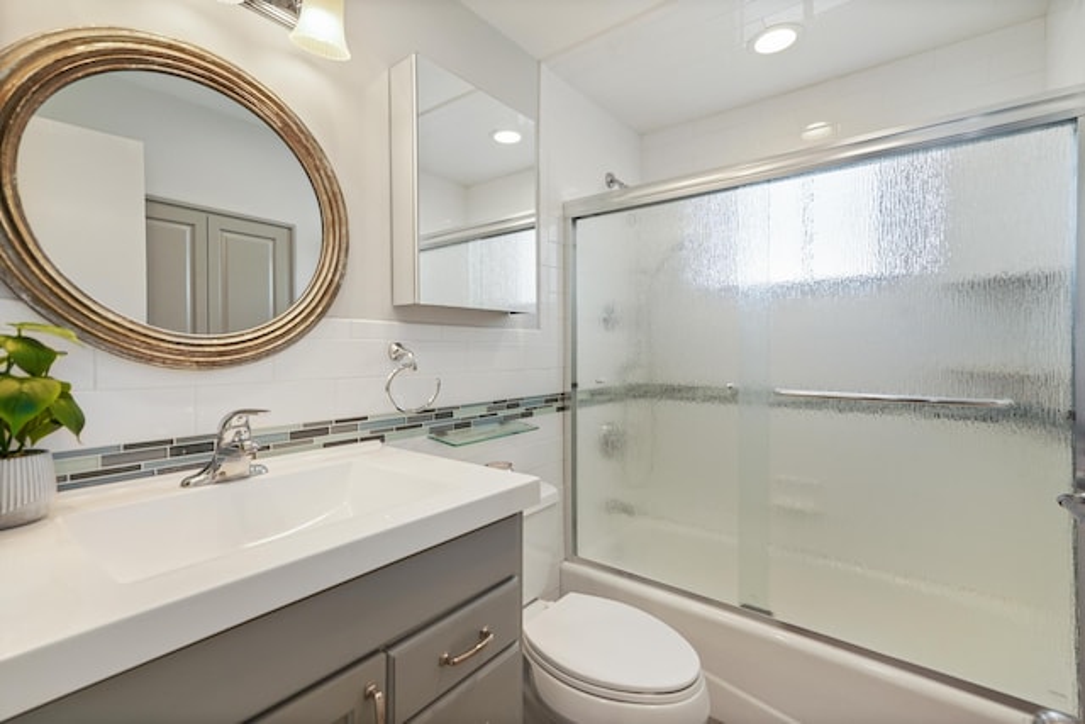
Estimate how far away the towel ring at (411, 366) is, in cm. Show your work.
Edge pixels: (400, 341), (400, 413)
Real size ≈ 19.3 cm
Size in pixels = 413 − 341 = 72 px
Focal length ≈ 490 px
Depth = focal length × real size ÷ size in pixels = 490 × 19.3 ÷ 72 = 131.3 cm
